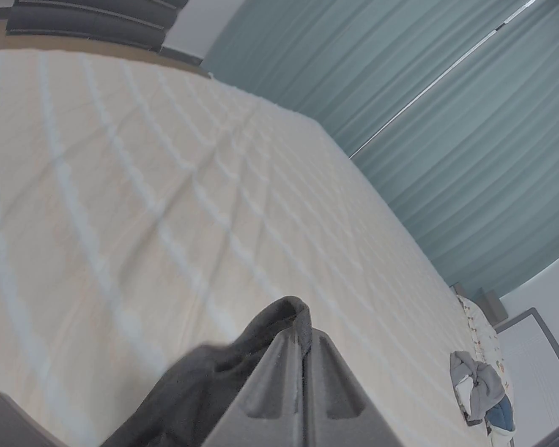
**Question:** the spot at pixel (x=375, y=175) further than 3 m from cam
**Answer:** no

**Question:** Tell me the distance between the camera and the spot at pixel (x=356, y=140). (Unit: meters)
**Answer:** ~1.41 m

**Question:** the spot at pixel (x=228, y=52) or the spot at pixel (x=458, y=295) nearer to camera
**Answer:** the spot at pixel (x=458, y=295)

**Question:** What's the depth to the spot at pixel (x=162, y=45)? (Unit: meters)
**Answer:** ~1.43 m

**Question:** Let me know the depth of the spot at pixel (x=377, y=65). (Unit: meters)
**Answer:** ~1.18 m

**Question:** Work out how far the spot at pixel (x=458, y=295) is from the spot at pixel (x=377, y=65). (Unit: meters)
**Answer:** ~1.69 m

